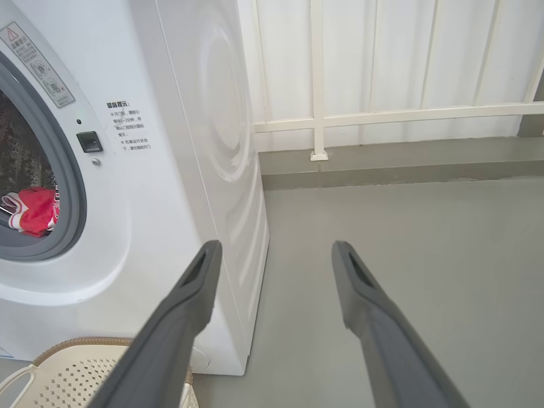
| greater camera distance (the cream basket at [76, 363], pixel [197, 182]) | cream basket at [76, 363] |
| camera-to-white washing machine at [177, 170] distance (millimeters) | 294 |
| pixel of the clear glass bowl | Clear glass bowl not found. |
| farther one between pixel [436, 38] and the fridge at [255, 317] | Fridge not found. |
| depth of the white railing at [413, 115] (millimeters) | 1168 |
